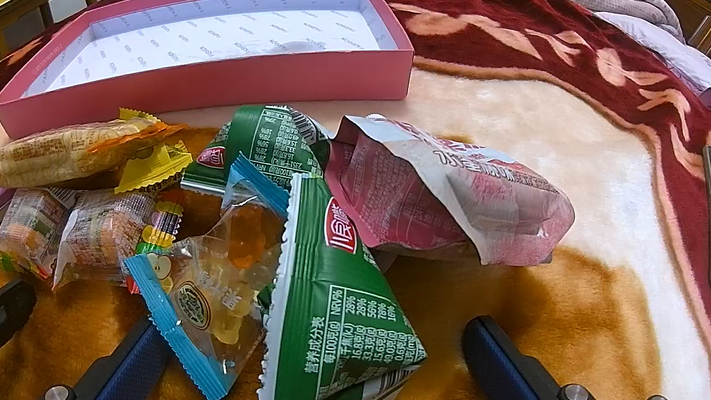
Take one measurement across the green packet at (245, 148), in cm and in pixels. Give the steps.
Physical size ≈ 4.6 cm
Edge pixels: (199, 153), (328, 141)
Size in the image = √((328 − 199)² + (153 − 141)²) = 130 px
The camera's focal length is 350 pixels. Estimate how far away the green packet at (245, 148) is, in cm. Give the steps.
Distance from the camera = focal length × physical size / size in the image = 350 × 4.6 / 130 = 12.4 cm
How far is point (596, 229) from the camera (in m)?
0.133
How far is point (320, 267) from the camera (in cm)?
7.4
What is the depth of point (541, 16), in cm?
38.7
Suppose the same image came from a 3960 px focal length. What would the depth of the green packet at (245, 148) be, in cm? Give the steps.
Distance from the camera = focal length × physical size / size in the image = 3960 × 4.6 / 130 = 140.1 cm
